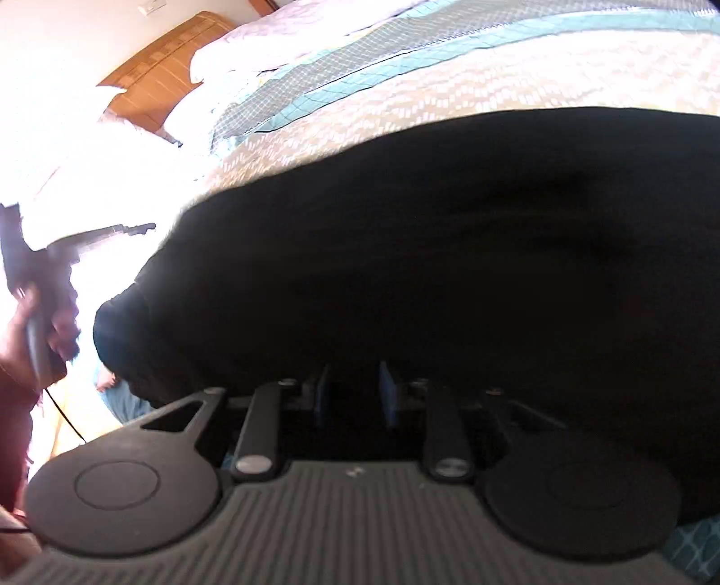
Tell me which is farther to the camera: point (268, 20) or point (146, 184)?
point (268, 20)

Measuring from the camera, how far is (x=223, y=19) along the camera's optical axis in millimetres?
1274

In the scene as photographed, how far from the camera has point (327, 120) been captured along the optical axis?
40.4 cm

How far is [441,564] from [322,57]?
81.5 cm

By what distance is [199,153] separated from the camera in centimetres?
68.7

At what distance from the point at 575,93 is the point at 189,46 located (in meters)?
1.688

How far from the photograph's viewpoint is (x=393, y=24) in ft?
1.720

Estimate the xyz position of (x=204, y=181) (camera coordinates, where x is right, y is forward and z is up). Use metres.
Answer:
(-0.282, 0.564, 0.208)

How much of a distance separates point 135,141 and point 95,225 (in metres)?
0.267

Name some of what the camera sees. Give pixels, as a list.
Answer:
- pants [451, 246]

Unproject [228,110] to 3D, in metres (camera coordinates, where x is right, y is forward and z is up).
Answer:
(-0.328, 0.740, 0.475)

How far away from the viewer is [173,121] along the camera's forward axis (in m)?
0.902

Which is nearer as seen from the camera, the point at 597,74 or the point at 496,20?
the point at 597,74

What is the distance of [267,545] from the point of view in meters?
0.037

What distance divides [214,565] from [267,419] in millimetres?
41

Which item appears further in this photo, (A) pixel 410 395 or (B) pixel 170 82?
(B) pixel 170 82

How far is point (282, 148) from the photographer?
0.432 meters

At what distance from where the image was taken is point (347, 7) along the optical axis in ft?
2.322
